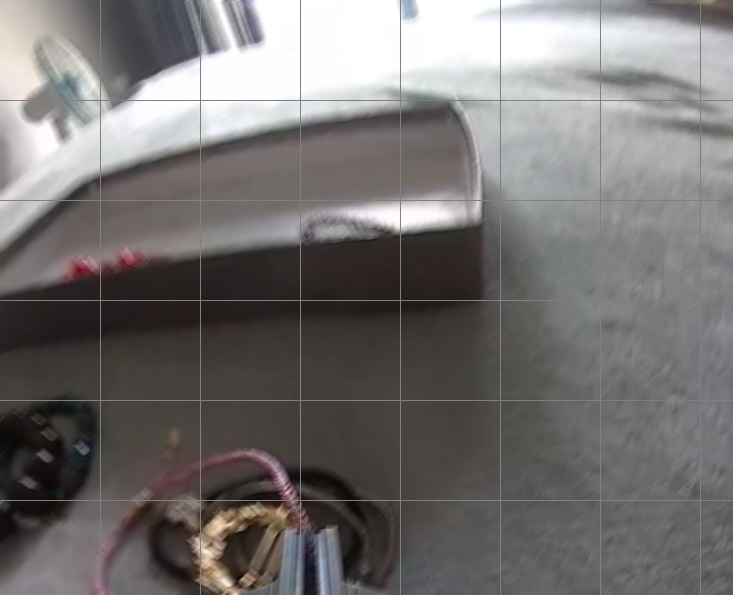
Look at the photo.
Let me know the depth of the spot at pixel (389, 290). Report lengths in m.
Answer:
0.219 m
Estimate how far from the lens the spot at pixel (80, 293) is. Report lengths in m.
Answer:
0.234 m
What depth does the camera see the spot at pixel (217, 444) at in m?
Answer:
0.174 m
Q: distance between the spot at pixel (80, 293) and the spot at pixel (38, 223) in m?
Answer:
0.167 m
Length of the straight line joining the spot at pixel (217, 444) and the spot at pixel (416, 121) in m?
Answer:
0.267 m
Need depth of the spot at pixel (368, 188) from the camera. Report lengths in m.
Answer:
0.331 m
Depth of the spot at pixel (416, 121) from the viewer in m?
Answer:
0.364 m
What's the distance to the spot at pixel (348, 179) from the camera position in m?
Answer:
0.349 m
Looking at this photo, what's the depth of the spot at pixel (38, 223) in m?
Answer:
0.352 m
